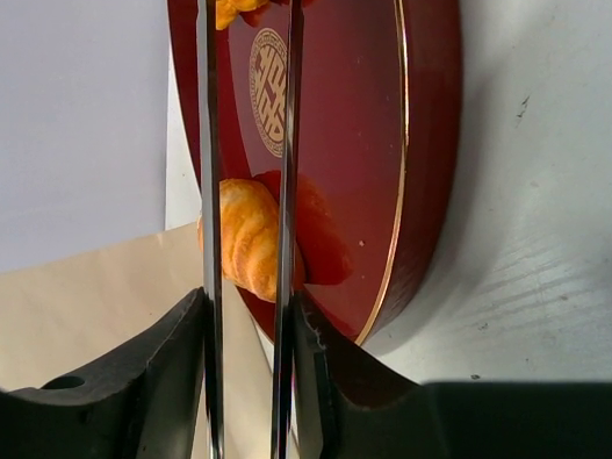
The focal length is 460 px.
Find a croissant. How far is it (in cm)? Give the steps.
Position in the image: (250, 210)
Edge pixels: (249, 180), (249, 291)
Size in the image = 291 - 180 = 111 px
Physical size ≈ 7.3 cm
Distance from the camera = focal length * physical size / size in the image = 460 * 7.3 / 111 = 30.3 cm
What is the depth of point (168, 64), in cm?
53.8
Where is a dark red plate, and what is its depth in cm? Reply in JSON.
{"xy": [381, 83], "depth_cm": 16.6}
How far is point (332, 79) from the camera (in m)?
0.196
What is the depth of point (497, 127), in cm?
12.6
